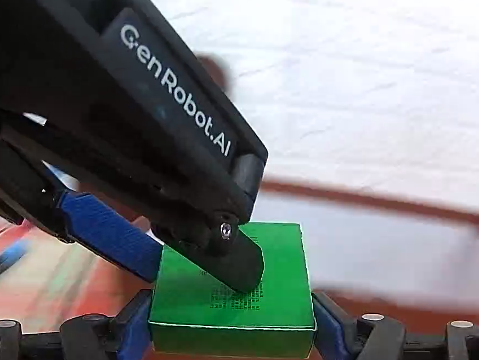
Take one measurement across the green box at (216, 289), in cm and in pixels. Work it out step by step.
Actual size ~ 5.1 cm
Edges: (153, 288), (311, 291)
Size in pixels = sqrt((311 - 153)**2 + (291 - 288)**2) = 158 px
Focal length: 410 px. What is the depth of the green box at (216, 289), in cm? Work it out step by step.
Depth = focal length * actual size / size in pixels = 410 * 5.1 / 158 = 13.2 cm
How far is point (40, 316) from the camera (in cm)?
32.0
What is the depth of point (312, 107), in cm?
56.2
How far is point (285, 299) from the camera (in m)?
0.125
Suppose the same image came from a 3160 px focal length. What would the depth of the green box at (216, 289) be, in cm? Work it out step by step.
Depth = focal length * actual size / size in pixels = 3160 * 5.1 / 158 = 102.0 cm
